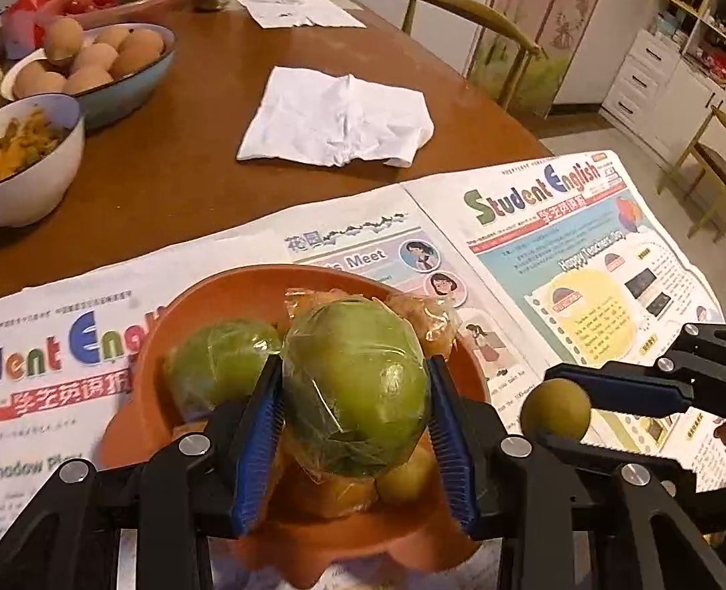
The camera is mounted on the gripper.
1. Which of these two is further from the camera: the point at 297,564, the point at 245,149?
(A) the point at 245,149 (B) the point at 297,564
A
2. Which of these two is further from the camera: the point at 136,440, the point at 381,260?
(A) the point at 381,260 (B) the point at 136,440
A
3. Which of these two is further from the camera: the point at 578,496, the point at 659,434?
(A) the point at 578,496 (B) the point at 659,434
B
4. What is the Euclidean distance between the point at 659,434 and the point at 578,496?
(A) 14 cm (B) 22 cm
B
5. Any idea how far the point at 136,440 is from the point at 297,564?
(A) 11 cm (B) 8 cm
B
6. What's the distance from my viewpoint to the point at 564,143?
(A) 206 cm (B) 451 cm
A
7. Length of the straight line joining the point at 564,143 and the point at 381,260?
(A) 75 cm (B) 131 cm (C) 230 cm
C
